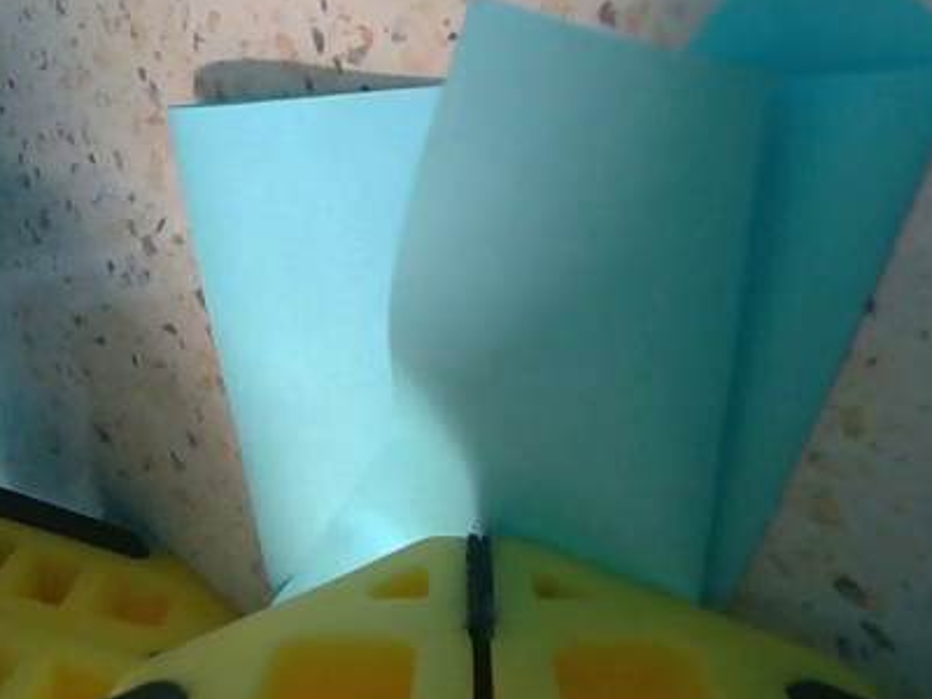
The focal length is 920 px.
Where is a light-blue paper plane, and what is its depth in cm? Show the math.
Position in the image: (541, 297)
Endpoints: (554, 20), (684, 595)
Apparent size = sqrt((684 - 554)**2 + (595 - 20)**2) = 590 px
Physical size ~ 4.9 cm
Depth = focal length * physical size / apparent size = 920 * 4.9 / 590 = 7.6 cm
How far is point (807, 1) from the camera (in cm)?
6.2
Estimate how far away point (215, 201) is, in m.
0.107
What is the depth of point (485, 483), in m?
0.088
